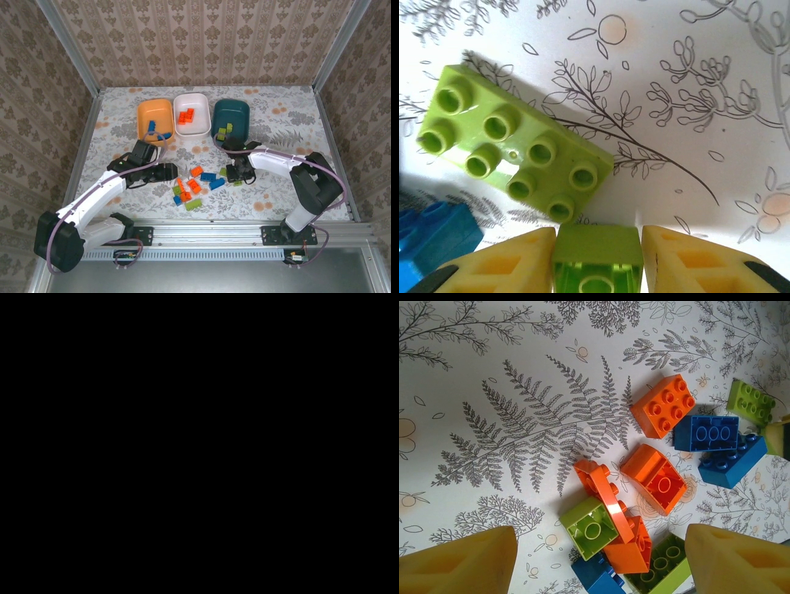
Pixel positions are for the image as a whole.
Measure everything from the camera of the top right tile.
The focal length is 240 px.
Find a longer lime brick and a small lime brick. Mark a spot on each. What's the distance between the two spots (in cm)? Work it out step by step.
Longer lime brick: pixel (515, 149), depth: about 8.2 cm
Small lime brick: pixel (595, 245), depth: about 8.5 cm
Difference in the image plane: about 4.4 cm
Depth difference = 8.5 - 8.2 = 0.3 cm
Straight-line distance = sqrt(difference in the image plane^2 + depth difference^2) = sqrt(4.4^2 + 0.3^2) = 4.4 cm
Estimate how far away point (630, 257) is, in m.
0.08
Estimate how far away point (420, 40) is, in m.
0.08
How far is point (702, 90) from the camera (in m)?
0.08
